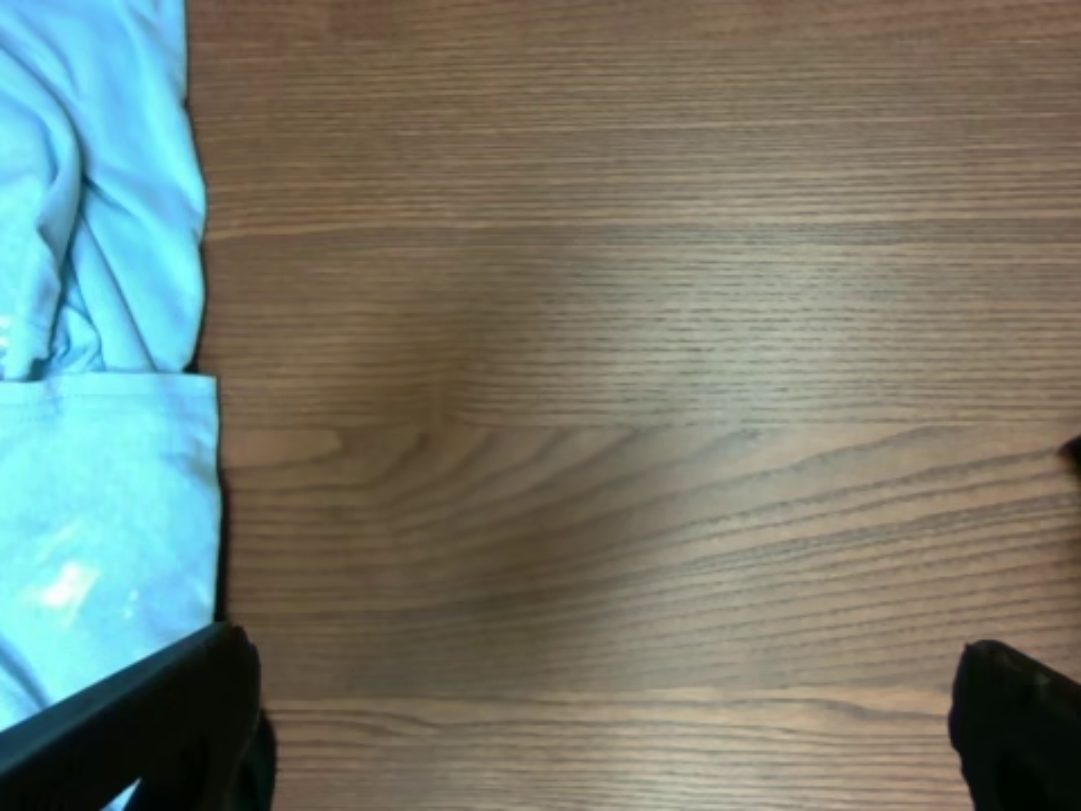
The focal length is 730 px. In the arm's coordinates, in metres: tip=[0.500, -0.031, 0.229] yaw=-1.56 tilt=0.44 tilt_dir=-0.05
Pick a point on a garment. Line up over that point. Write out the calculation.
Garment: at (55, 510)
Spot straight below the gripper: (594, 475)
Gap right in the image ≈ -0.221 m
Gap up in the image ≈ -0.013 m
Image right, in the arm's axes = (cos(yaw), sin(yaw)) = (cos(-1.56), sin(-1.56)) = (0.011, -1.000)
Image up, in the arm's axes = (-sin(yaw), cos(yaw)) = (1.000, 0.011)
Move = gap right * image right + gap up * image up = -0.221 * (0.011, -1.000) + (-0.013) * (1.000, 0.011) = (-0.015, 0.221) m
Goal = tip + move = (0.500, -0.031) + (-0.015, 0.221) = (0.485, 0.190) m
Length of the move = sqrt((-0.015)^2 + 0.221^2) = 0.222 m
Lined up already (within 0.02 m)? 0.222 >= 0.02, so no
